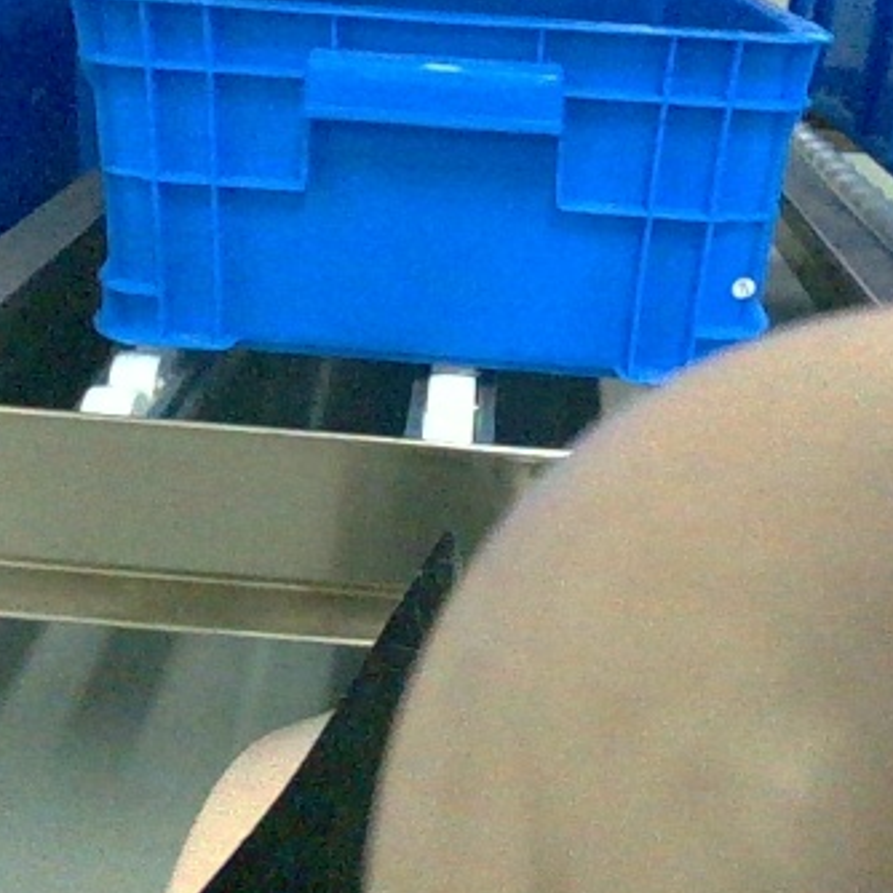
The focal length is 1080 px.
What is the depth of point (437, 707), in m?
0.08
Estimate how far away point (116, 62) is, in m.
0.46
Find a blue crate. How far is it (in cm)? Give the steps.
Position in the image: (380, 148)
Edge pixels: (101, 128), (781, 175)
Span in the image = √((781 - 101)² + (175 - 128)²) = 682 px
Actual span ≈ 29.6 cm
Distance from the camera = focal length · actual span / span in the image = 1080 · 29.6 / 682 = 46.9 cm
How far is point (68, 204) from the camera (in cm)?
62.4
